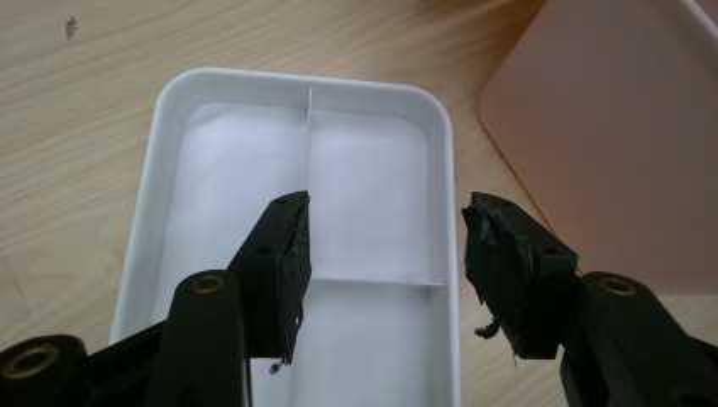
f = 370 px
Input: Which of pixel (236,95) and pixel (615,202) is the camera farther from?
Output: pixel (236,95)
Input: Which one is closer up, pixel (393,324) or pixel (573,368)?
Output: pixel (573,368)
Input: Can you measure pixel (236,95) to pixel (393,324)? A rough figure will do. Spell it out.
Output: one hundred sixty millimetres
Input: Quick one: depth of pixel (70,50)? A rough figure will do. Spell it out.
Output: two hundred twenty-one millimetres
